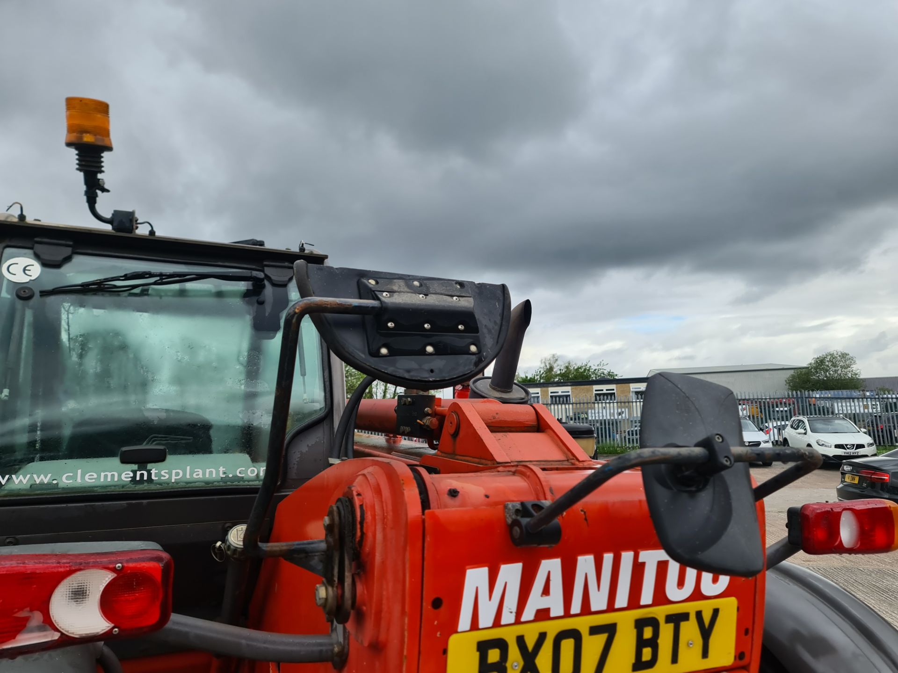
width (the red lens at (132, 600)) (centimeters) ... 9
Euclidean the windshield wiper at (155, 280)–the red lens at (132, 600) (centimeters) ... 119
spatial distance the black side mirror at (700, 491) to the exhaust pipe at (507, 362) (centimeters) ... 92
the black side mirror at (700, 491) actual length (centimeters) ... 29
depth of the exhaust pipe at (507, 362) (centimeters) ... 216
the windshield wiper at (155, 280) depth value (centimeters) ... 233
